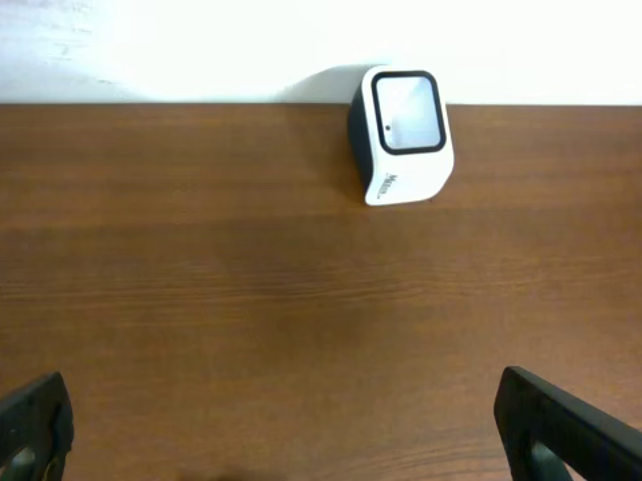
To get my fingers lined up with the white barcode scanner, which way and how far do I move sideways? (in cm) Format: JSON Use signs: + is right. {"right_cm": 11.3}
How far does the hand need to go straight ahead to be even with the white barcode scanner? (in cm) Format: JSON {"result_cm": 37.4}
